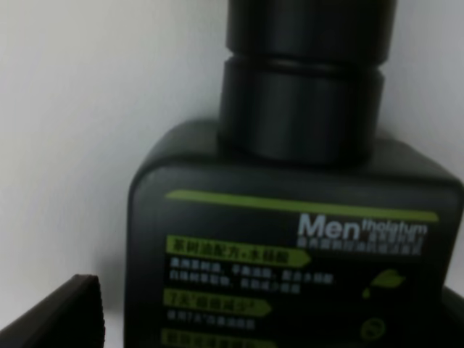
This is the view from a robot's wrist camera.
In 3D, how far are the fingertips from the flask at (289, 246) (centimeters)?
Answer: The Euclidean distance from the gripper fingertips to the flask at (289, 246) is 4.9 cm.
